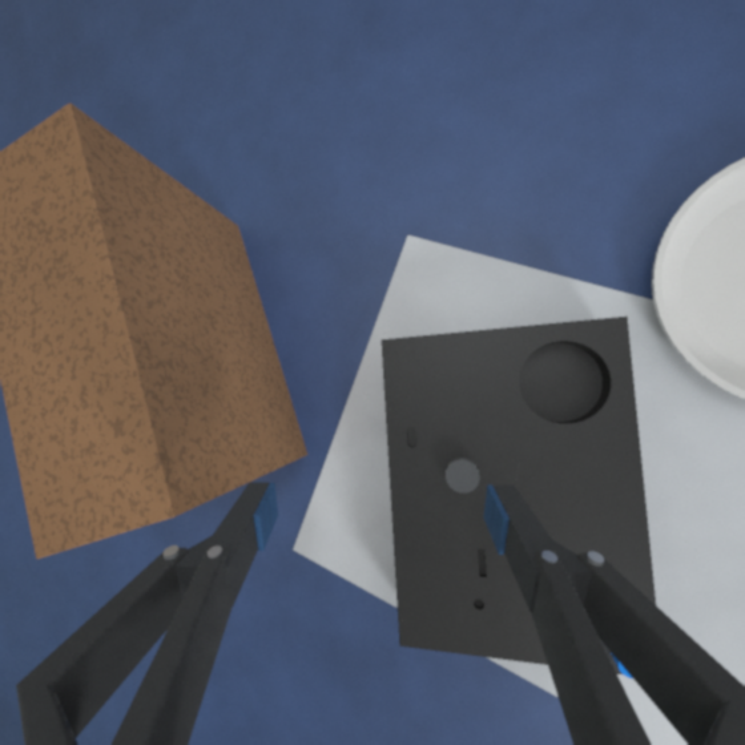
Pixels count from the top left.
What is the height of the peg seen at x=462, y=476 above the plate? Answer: ~0.7 cm
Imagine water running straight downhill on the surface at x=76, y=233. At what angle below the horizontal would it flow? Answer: ~0°
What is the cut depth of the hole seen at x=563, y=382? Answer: ~1.2 cm
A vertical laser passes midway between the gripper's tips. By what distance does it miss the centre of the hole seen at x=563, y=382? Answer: ~11.0 cm
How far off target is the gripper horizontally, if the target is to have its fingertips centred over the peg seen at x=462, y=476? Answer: ~3.8 cm
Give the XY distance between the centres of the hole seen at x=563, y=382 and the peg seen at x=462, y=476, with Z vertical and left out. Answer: ~8.1 cm
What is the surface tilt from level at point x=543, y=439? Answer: ~0°
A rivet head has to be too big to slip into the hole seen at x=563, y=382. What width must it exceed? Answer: ~4.8 cm
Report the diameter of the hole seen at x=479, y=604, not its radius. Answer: ~0.6 cm
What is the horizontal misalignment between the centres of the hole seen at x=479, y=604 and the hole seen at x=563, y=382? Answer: ~14.2 cm
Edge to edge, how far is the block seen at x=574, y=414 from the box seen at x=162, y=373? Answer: ~7.4 cm
